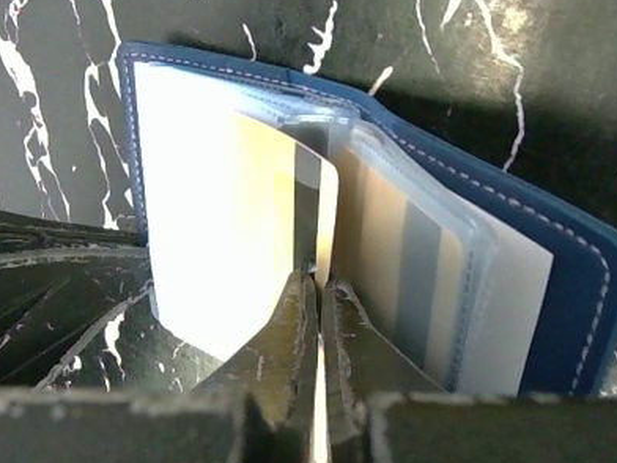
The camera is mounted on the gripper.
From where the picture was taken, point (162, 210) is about 0.193 m away.
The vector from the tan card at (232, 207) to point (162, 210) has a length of 0.027 m.
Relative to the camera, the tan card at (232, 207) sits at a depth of 0.178 m.
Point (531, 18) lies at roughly 0.117 m from the camera.
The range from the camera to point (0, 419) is 0.035 m.
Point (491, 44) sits 0.124 m from the camera.
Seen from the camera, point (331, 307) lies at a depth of 0.119 m.
